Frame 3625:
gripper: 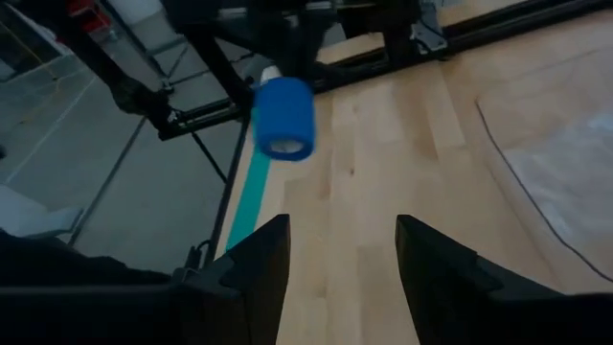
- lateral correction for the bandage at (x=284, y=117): left: 0.03m
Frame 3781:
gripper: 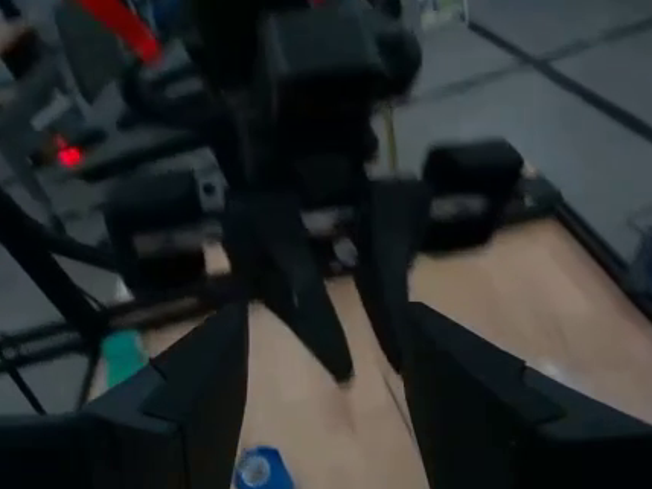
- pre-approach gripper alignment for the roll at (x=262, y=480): left: 0.02m / down: 0.34m
